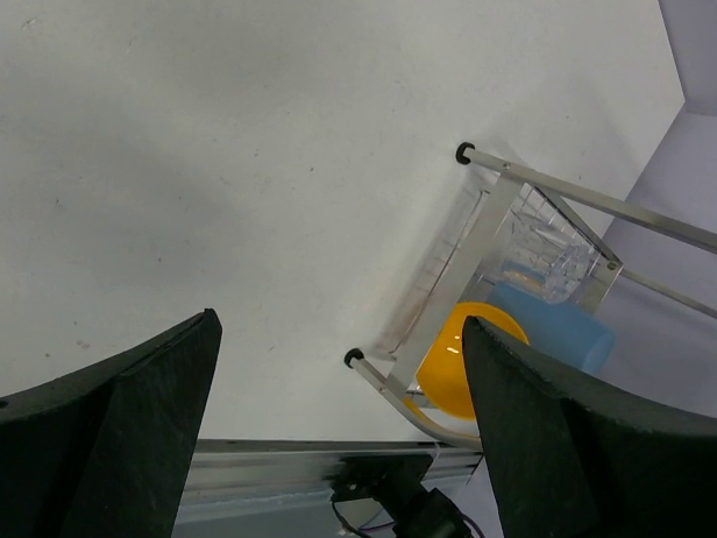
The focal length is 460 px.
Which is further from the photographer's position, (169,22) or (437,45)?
(437,45)

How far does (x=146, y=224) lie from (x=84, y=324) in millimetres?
87

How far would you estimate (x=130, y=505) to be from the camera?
0.308ft

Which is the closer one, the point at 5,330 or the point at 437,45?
the point at 5,330

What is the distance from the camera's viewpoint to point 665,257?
2.437 ft

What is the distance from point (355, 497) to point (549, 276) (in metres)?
0.42

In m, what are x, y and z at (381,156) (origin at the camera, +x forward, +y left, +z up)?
(0.428, -0.021, 0.105)

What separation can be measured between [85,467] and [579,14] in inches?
24.16

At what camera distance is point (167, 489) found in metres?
0.11

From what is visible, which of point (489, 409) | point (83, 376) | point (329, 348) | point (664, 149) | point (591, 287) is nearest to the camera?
point (83, 376)

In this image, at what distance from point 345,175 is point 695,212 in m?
0.65

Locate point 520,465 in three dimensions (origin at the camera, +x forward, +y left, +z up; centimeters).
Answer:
(9.9, -3.5, -4.3)

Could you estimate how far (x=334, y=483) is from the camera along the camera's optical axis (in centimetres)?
61.6

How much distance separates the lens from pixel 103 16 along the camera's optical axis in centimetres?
26.1

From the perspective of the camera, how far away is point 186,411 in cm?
12.3

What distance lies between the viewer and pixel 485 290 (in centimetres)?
54.5

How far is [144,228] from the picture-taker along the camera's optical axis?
32.7cm

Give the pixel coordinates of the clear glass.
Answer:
(546,248)
